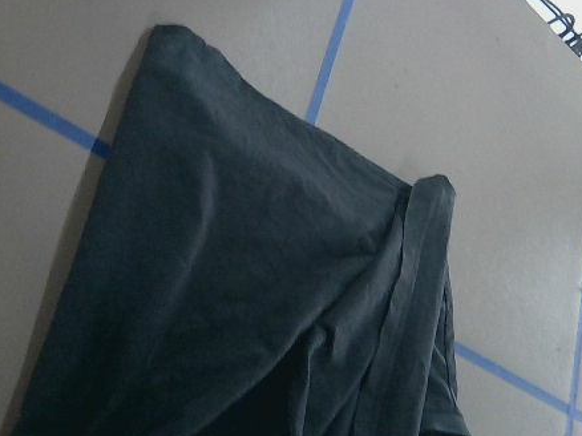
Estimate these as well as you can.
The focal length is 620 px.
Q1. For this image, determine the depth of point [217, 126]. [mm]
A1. about 426 mm

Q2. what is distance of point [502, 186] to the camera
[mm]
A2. about 615 mm

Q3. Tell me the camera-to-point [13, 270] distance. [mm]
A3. about 340 mm

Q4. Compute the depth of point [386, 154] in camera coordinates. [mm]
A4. about 523 mm

